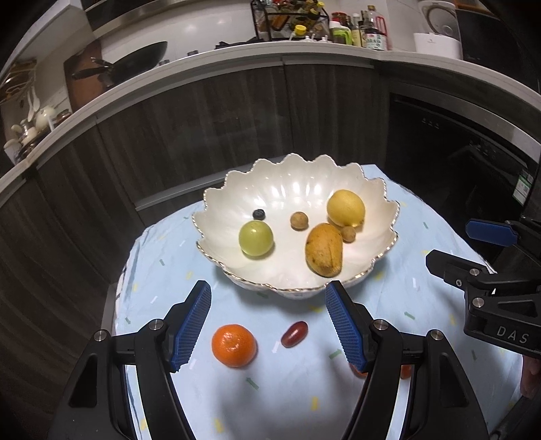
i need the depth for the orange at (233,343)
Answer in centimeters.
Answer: About 18 cm.
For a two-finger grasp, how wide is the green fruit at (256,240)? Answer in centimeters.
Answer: Probably around 5 cm.
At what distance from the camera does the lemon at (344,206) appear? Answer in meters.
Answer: About 0.28 m.
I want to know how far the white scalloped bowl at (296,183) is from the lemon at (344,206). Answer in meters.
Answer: Just about 0.13 m.
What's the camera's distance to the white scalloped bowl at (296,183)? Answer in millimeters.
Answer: Close to 378 mm.
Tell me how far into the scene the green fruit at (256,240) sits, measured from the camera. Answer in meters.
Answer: 0.27 m.
